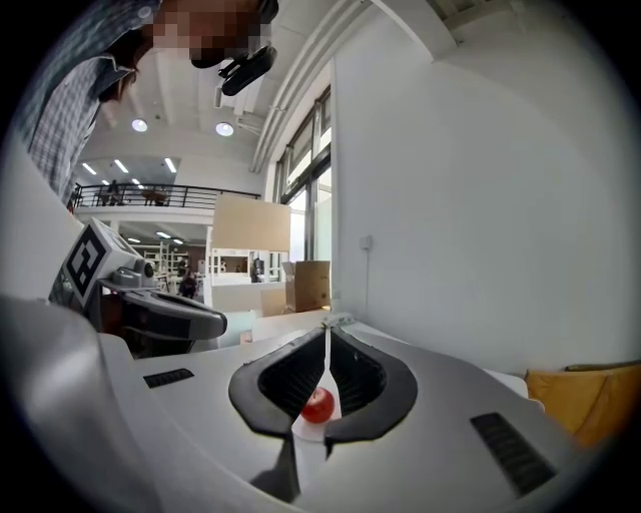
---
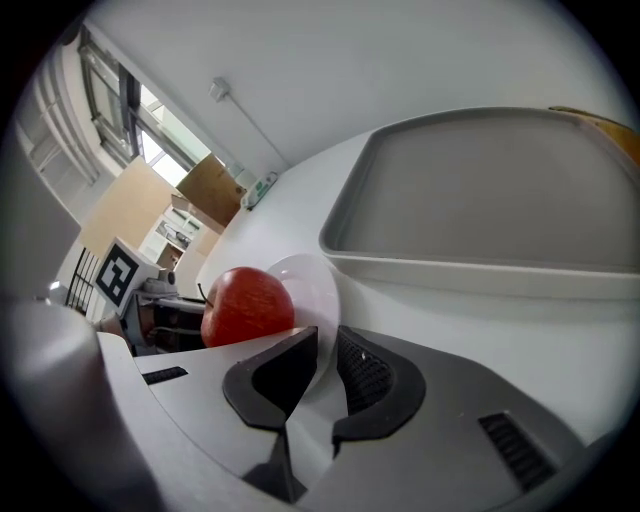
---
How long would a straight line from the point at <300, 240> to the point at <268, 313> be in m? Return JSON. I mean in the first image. {"estimate_m": 1.31}
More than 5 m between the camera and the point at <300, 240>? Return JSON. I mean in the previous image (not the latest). {"estimate": false}
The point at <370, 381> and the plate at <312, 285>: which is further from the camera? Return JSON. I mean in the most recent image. {"estimate": "plate at <312, 285>"}
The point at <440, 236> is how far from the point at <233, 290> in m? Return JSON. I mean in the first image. {"estimate_m": 1.90}
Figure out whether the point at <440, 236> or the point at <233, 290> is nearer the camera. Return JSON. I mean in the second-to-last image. {"estimate": "point at <440, 236>"}
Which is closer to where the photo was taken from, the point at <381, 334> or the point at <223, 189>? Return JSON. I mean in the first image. {"estimate": "point at <381, 334>"}
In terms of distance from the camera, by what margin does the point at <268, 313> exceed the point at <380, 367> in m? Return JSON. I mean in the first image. {"estimate_m": 1.66}
